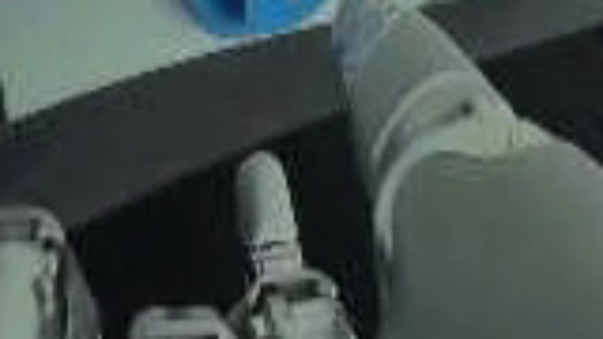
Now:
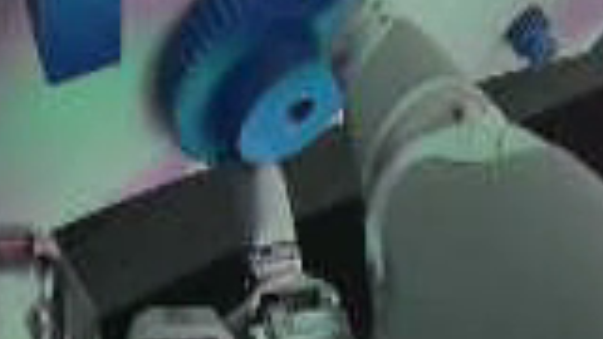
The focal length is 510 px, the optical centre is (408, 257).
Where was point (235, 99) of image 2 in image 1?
out of view
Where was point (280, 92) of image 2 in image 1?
out of view
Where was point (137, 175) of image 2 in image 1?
[153, 49]
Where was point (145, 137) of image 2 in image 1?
[163, 6]
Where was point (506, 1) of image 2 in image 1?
out of view
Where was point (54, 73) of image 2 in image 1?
out of view
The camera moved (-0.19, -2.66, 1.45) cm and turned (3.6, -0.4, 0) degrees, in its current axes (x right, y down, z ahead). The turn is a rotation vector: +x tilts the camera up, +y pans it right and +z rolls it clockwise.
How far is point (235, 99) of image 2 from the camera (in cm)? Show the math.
Same point in image 1: out of view, so can't triangulate
Estimated depth ≈ 11.6 cm
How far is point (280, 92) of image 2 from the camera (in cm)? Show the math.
Same point in image 1: out of view, so can't triangulate
Estimated depth ≈ 11.7 cm
